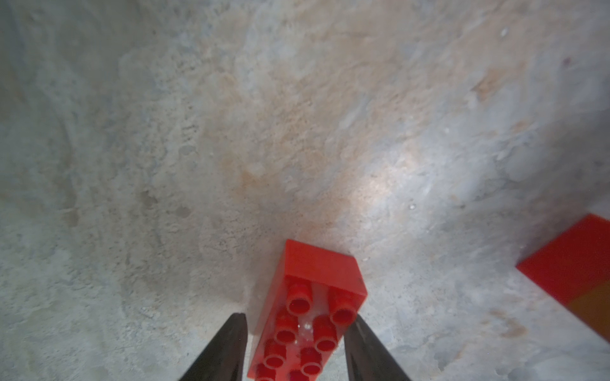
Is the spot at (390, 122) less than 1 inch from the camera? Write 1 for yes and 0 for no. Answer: 0
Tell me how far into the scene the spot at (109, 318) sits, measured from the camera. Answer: It's 4.2 inches away.
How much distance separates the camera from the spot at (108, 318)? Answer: 4.1 inches from the camera.
